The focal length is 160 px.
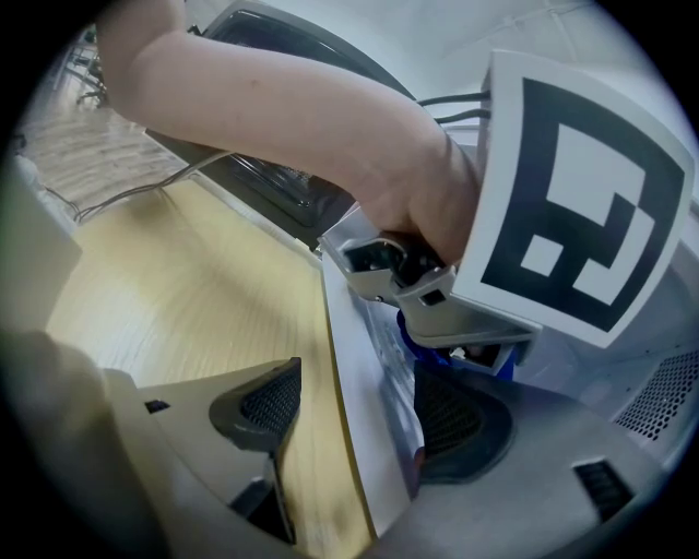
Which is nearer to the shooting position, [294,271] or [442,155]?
[442,155]

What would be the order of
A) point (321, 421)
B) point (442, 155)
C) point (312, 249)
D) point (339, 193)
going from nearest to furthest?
point (442, 155), point (321, 421), point (339, 193), point (312, 249)

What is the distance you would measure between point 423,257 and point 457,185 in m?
0.048

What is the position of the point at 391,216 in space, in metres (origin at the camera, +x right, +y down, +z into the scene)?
(0.025, -0.040, 0.100)

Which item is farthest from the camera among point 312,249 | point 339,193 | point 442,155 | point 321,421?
point 312,249

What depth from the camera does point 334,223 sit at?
8.62 inches

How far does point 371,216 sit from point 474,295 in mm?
79

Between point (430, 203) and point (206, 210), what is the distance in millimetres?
230

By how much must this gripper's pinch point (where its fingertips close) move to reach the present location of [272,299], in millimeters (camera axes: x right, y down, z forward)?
(-68, -34, 40)

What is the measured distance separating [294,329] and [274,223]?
15.6cm

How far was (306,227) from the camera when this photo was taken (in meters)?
0.223

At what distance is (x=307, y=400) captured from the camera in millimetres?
101

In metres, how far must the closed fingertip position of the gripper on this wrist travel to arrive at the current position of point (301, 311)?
0.074

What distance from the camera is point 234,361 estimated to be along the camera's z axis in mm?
86

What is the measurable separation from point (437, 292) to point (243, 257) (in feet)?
0.580

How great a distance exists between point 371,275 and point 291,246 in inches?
6.34

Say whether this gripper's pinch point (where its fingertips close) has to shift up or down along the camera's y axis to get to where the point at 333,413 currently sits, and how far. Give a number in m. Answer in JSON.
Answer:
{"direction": "down", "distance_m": 0.048}

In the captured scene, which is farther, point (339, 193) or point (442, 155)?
point (339, 193)

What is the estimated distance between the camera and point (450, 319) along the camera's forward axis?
6.9 centimetres

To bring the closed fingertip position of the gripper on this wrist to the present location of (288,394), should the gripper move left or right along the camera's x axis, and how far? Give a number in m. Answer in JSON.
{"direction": "left", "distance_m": 0.021}

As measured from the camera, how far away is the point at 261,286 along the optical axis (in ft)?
0.483

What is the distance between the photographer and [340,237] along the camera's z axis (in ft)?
0.414

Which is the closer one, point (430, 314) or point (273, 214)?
point (430, 314)

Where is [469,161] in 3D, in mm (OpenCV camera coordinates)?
(58, -59, 61)

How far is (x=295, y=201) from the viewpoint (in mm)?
203

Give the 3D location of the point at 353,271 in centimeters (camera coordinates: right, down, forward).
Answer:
(0.1, -0.6, 12.6)

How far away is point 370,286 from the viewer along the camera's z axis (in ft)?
0.405
